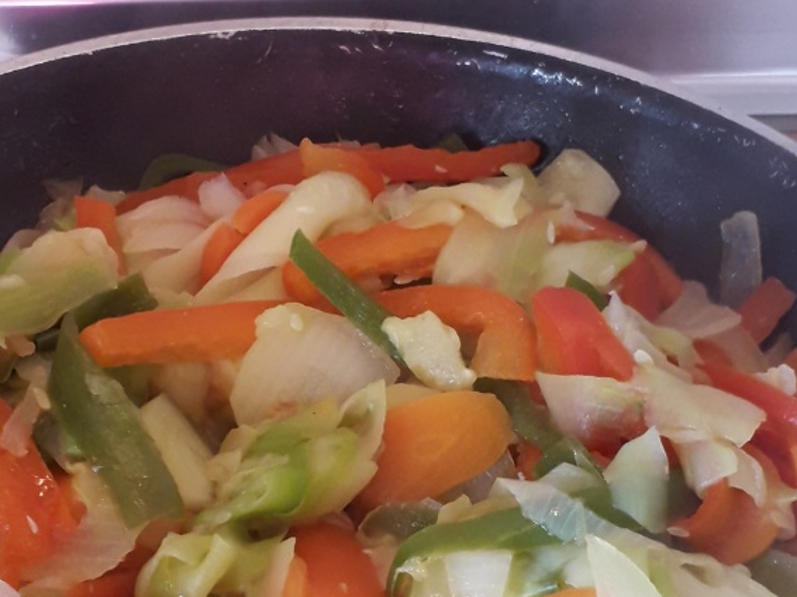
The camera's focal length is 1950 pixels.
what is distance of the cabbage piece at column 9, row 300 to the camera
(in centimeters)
approximately 40.7 cm
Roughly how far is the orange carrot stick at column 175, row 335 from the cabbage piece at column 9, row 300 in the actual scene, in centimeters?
approximately 3.7 cm
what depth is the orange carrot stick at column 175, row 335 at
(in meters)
approximately 0.399 m
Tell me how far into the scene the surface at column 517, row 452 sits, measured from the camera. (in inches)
approximately 15.5 in
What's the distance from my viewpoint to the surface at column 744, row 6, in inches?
approximately 19.5 in
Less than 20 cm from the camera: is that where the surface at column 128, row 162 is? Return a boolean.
false
